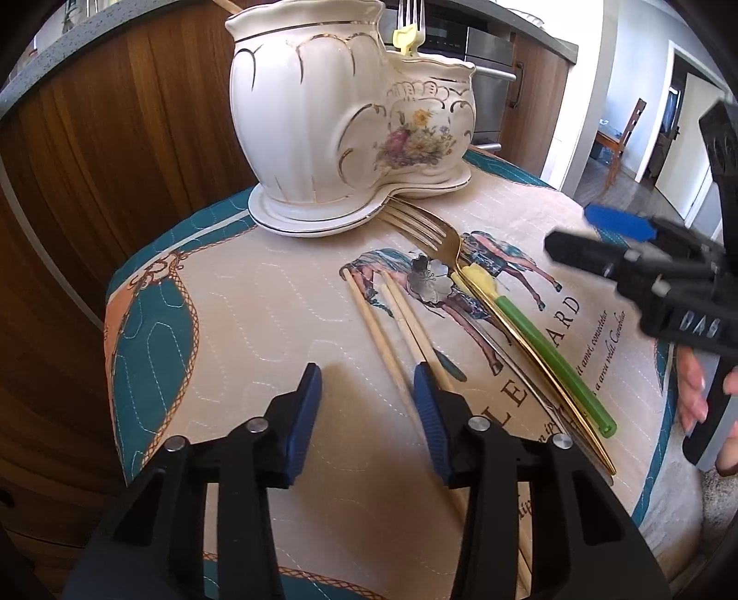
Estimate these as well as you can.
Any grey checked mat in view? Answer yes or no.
no
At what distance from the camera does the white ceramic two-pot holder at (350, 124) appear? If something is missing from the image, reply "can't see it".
0.118 metres
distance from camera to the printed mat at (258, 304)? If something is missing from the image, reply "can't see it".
0.153 metres
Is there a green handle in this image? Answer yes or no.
yes
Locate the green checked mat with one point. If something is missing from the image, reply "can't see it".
can't see it
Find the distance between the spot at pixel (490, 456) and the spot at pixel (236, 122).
0.181 metres
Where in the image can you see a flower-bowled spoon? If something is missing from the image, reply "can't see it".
(428, 281)
